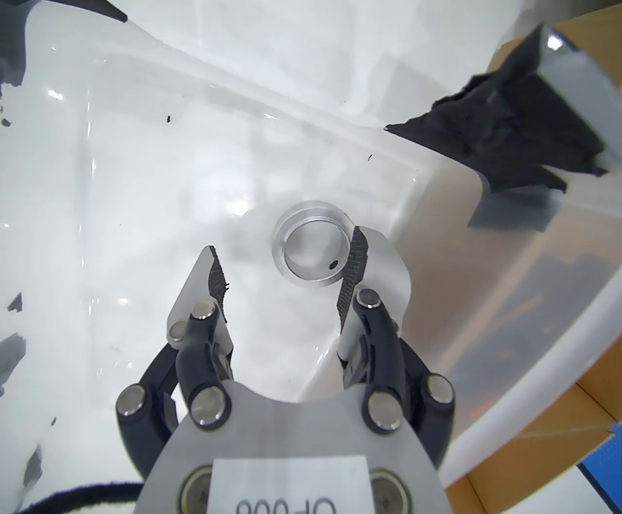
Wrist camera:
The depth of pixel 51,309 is 146 millimetres.
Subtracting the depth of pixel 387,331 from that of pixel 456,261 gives 20 millimetres.
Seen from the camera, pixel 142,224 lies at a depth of 128 millimetres.
